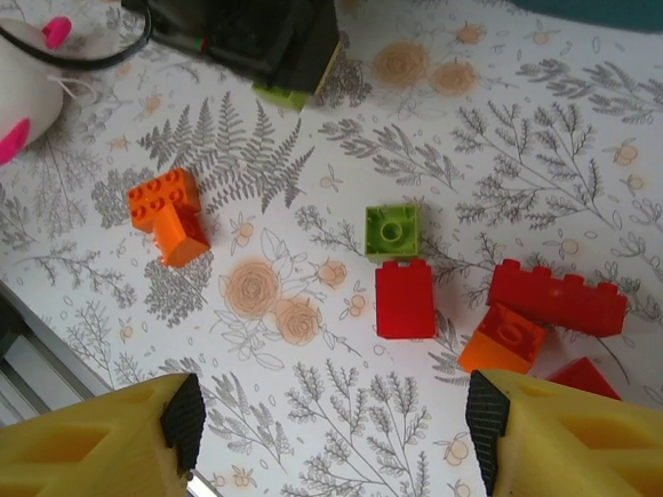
With 12 o'clock as straight ahead, which is closer to the direction of the studded orange brick @ (175,187) for a viewer in front of the camera looking back at it: 9 o'clock or 3 o'clock?
3 o'clock
If the arm must stay on the far side of the small green brick @ (391,225) from the studded orange brick @ (175,187), which side of the small green brick @ (391,225) should it be on, right or left?
Right
